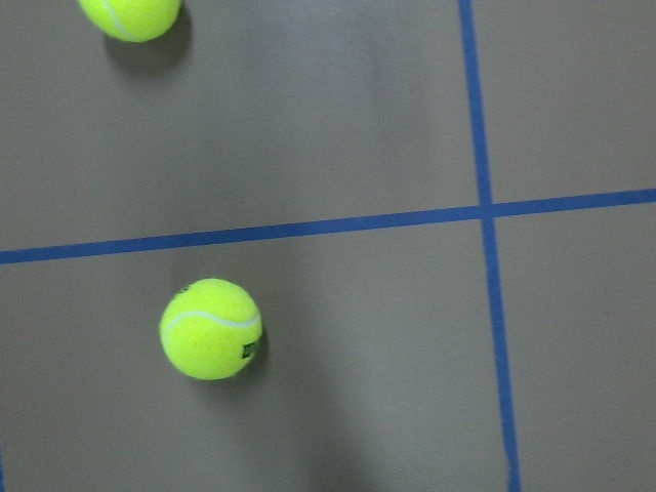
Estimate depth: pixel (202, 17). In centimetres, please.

Estimated at 35.9 cm.

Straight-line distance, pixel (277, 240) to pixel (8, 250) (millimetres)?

The distance is about 212 mm.

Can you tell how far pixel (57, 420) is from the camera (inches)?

Around 14.7 in.

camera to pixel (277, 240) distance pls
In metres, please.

Roughly 0.363 m from the viewpoint.

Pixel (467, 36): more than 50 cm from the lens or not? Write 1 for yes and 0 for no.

0

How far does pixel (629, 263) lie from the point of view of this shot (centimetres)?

35.3 cm from the camera.

